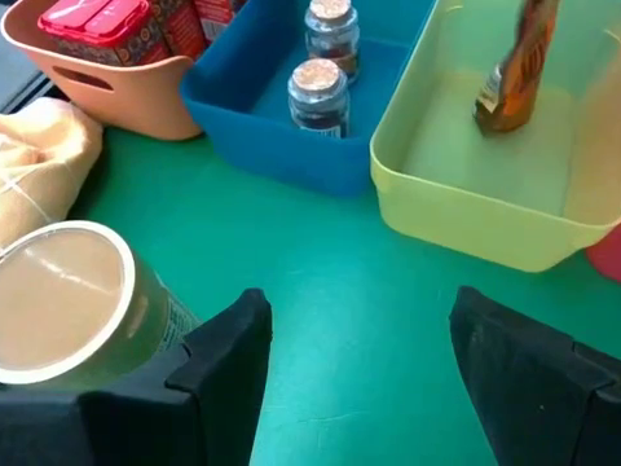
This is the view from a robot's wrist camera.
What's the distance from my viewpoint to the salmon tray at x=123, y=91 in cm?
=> 27.6 cm
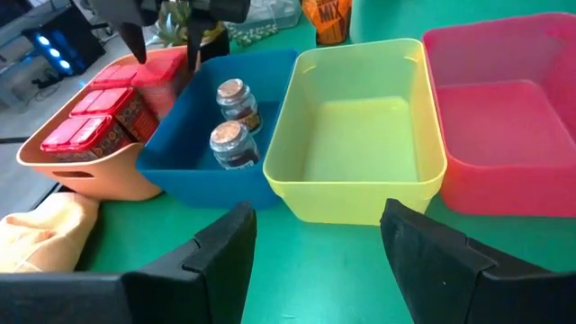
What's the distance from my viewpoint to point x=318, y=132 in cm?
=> 34.2 cm
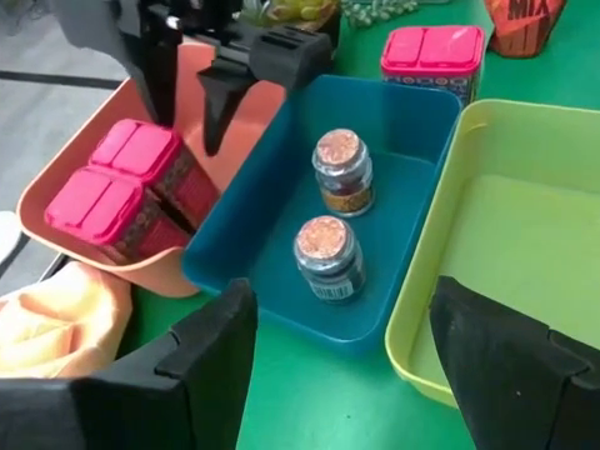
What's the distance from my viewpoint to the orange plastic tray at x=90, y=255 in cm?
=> 28.1 cm
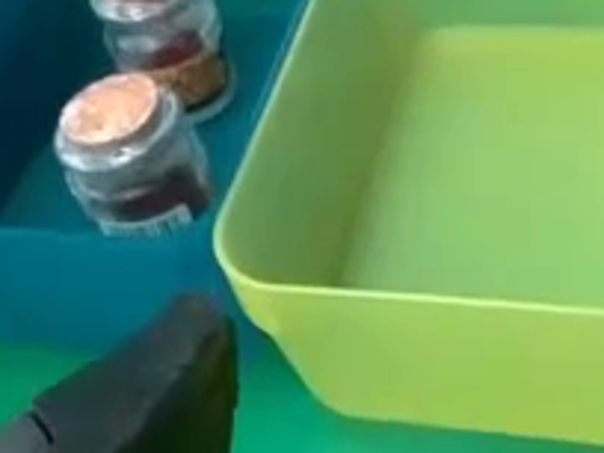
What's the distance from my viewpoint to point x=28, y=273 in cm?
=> 26.9 cm
